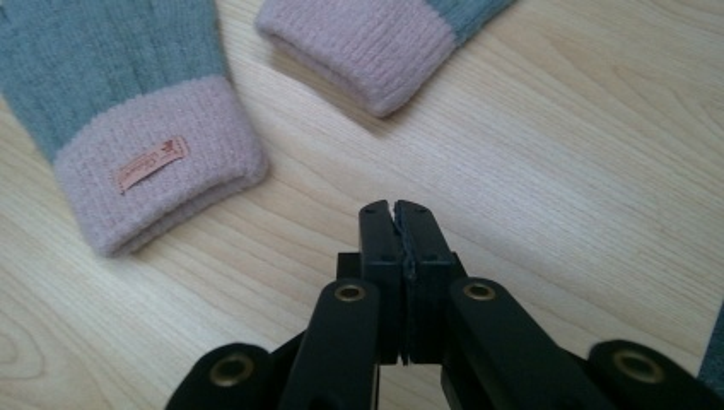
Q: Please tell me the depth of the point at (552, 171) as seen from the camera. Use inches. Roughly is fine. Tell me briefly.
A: Looking through the camera, the point at (552, 171) is about 6 inches away.
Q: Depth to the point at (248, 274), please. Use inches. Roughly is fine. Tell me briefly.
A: Measured from the camera, the point at (248, 274) is 6 inches away.
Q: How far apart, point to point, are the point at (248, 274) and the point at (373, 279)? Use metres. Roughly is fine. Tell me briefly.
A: The point at (248, 274) and the point at (373, 279) are 0.09 metres apart.
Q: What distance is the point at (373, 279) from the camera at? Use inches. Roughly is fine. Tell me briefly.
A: Measured from the camera, the point at (373, 279) is 3 inches away.
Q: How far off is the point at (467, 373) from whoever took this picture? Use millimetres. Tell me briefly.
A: The point at (467, 373) appears at a camera distance of 65 millimetres.
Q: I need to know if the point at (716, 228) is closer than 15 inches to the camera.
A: yes
